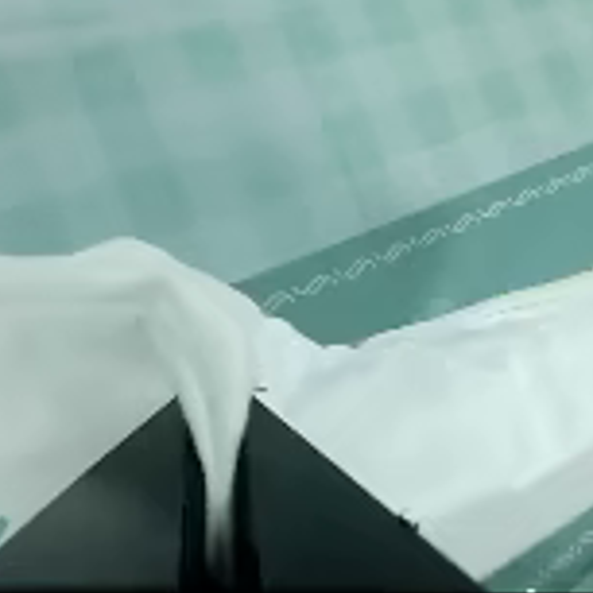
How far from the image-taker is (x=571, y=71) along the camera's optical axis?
29.71 inches

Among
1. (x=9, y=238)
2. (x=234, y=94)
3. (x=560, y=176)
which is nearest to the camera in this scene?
(x=9, y=238)

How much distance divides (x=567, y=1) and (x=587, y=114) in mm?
96

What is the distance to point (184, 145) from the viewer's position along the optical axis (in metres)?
0.54

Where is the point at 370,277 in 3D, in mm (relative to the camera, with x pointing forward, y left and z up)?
(594, -46, 12)

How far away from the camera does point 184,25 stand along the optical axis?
55.3 cm

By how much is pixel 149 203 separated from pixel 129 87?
70 millimetres

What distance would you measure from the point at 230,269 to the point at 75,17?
0.17m

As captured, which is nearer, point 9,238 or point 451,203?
point 9,238

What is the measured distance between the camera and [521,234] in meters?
0.68

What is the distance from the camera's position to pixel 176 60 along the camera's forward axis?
546 millimetres

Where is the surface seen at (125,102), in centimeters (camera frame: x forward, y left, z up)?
(52.2, 9.7, 11.0)

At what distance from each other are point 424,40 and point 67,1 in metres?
0.27

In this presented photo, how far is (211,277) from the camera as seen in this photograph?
525 millimetres

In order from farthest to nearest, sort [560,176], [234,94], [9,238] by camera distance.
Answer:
[560,176] > [234,94] > [9,238]

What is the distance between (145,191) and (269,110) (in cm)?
10.9

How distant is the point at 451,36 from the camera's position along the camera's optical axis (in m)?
0.69

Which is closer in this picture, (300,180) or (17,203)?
(17,203)

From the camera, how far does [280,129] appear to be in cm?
58.4

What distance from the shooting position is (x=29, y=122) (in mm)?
485

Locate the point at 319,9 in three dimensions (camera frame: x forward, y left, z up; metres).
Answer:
(0.617, -0.015, 0.190)
